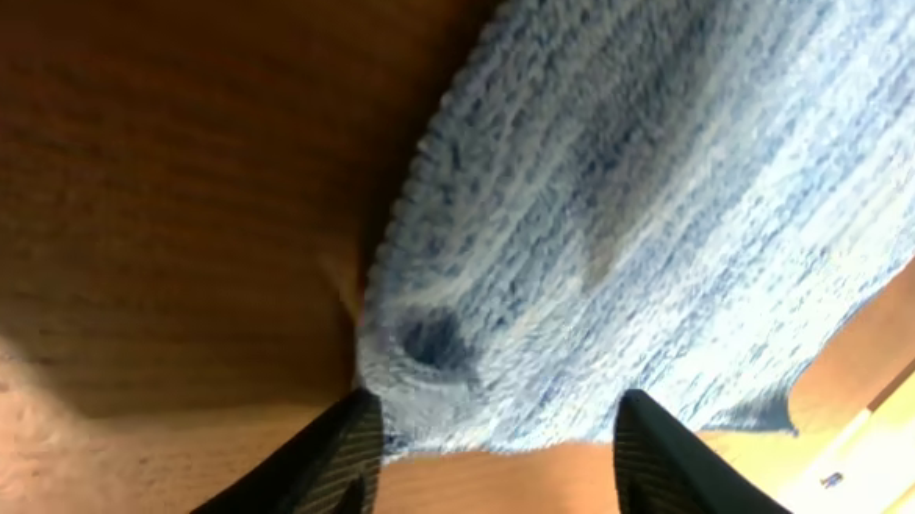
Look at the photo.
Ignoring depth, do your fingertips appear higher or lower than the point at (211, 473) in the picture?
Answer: higher
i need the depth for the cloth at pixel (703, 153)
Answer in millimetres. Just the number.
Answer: 106
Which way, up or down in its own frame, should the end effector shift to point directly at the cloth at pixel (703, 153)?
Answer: up
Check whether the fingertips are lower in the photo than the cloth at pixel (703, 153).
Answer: yes
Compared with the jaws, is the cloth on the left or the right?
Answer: right
